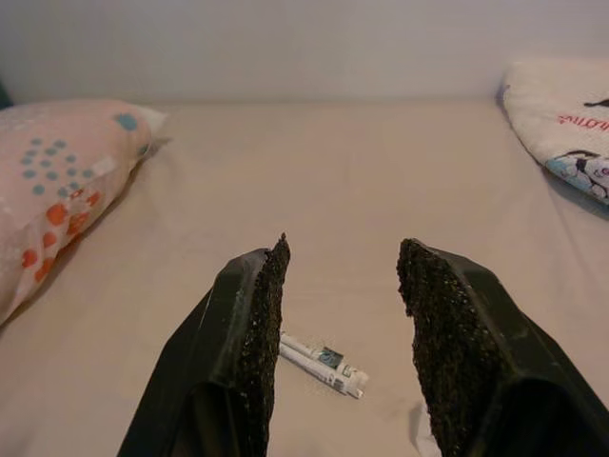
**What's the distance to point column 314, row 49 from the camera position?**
About 91.7 cm

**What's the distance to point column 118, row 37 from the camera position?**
About 94.0 cm

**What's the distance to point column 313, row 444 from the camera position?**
About 37.6 cm

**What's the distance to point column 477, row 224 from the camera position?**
About 60.5 cm

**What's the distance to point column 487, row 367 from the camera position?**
About 6.2 cm

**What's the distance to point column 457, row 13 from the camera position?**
About 85.3 cm

